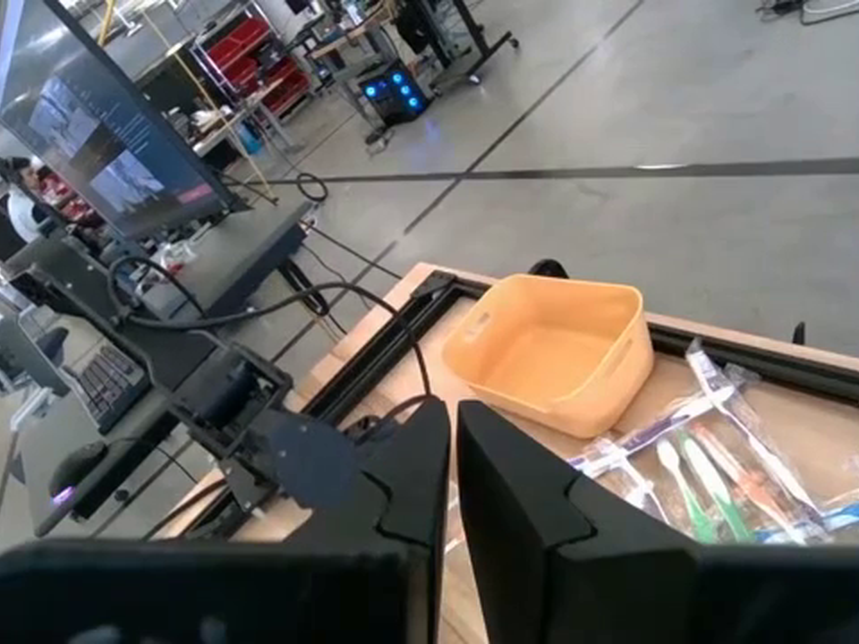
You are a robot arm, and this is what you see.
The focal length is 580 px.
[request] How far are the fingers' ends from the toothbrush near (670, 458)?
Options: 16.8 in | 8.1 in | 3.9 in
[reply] 16.8 in
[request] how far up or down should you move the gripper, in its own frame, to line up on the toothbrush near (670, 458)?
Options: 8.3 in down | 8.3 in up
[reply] 8.3 in down
